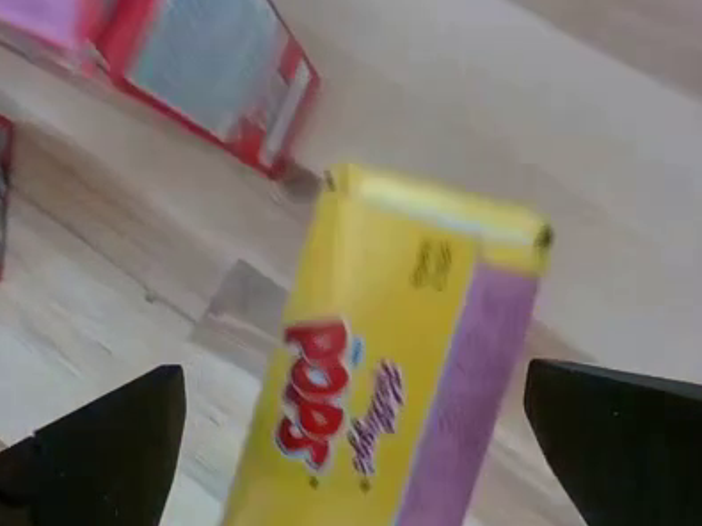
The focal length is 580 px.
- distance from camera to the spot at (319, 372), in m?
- 0.094 m
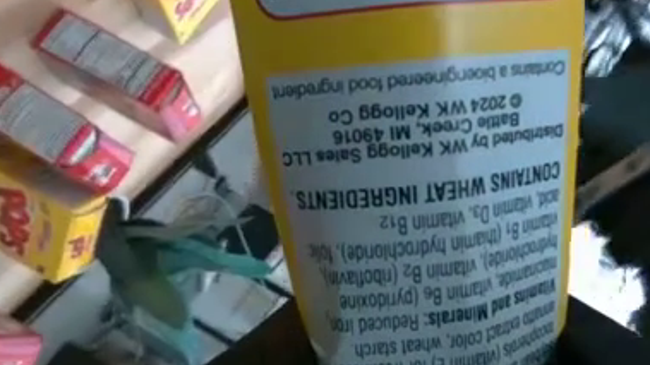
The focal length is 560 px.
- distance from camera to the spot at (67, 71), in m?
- 0.484 m
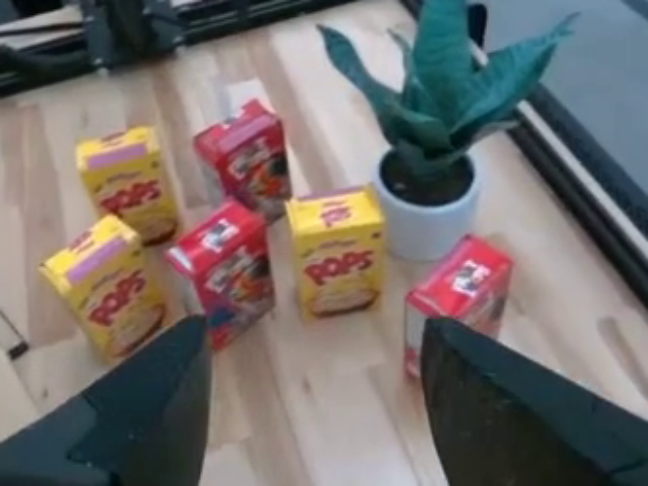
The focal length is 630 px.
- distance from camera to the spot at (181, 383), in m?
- 0.078 m
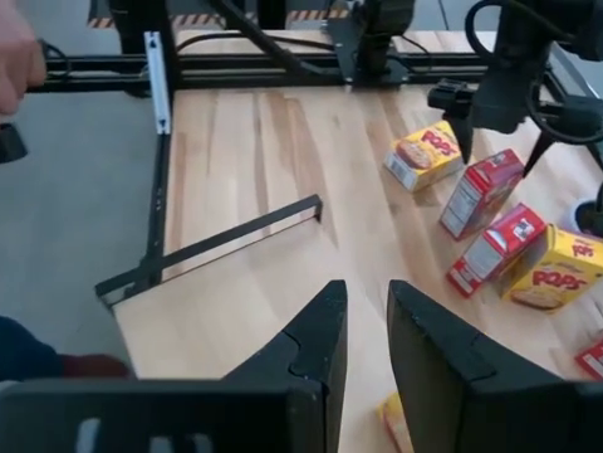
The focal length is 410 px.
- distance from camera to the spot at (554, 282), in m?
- 0.466 m
